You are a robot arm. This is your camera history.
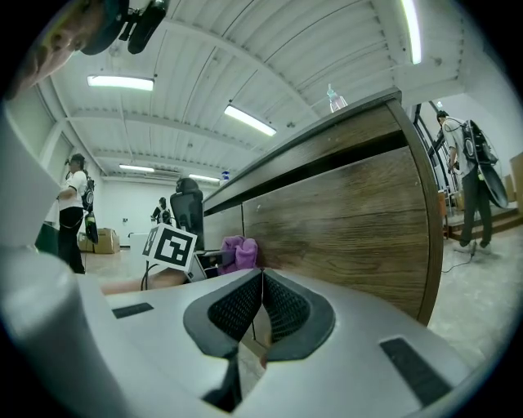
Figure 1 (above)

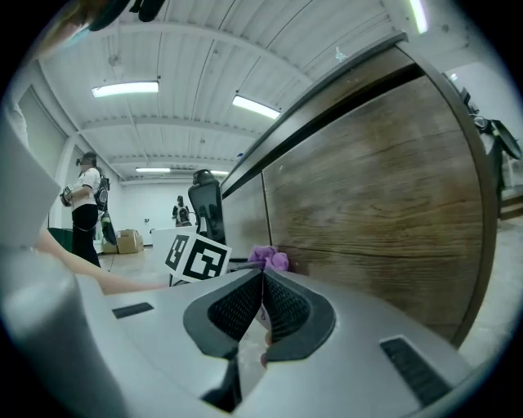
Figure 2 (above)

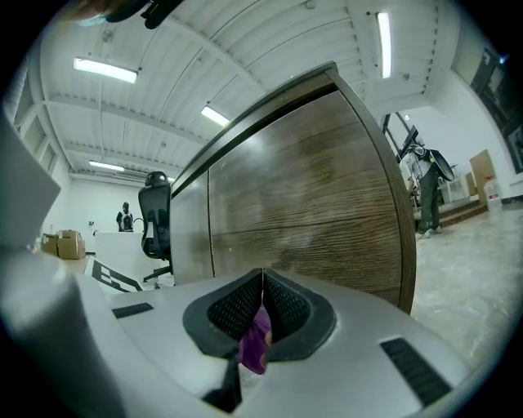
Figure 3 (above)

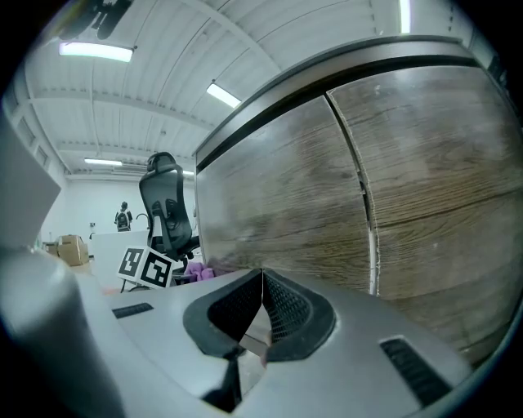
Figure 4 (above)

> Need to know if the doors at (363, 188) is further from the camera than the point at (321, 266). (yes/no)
No
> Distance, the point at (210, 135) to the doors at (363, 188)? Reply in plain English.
It's about 0.36 metres.
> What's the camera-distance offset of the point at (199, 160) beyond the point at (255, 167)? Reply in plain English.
The point at (199, 160) is 0.13 metres farther back.
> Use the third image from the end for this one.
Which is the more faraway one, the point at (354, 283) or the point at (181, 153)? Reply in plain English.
I'd go with the point at (181, 153).
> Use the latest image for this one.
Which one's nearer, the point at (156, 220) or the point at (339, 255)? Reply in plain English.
the point at (339, 255)
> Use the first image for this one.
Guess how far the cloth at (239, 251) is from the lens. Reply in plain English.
Depth: 0.28 metres.
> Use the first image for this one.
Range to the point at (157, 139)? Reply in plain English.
About 2.35 metres from the camera.
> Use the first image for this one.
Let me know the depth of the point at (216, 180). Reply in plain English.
That's 4.83 metres.
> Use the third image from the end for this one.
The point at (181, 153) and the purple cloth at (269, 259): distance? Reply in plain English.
The distance is about 4.42 metres.
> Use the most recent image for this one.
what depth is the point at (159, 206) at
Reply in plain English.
I'd estimate 0.82 metres.
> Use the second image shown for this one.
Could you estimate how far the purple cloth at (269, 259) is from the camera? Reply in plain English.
Close to 0.27 metres.
